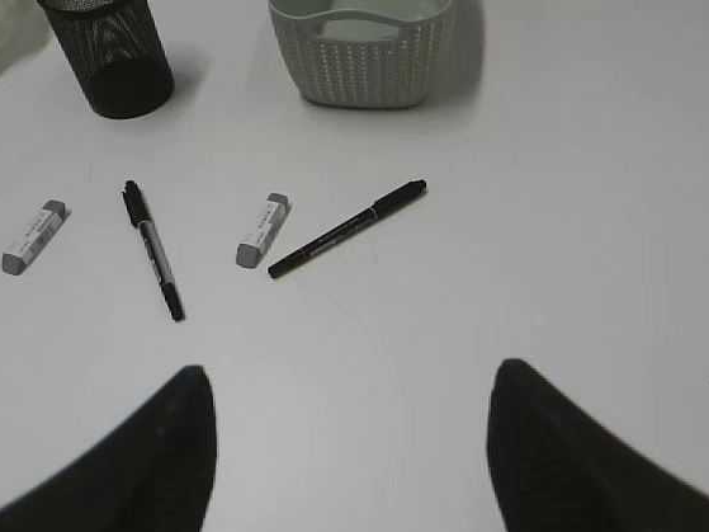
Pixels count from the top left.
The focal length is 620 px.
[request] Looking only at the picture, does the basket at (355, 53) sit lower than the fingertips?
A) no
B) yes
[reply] A
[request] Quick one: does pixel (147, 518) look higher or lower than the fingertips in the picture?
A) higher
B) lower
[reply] B
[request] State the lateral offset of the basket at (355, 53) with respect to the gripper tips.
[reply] Right: 0.4 inches.
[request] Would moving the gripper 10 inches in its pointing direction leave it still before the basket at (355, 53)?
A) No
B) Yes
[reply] B
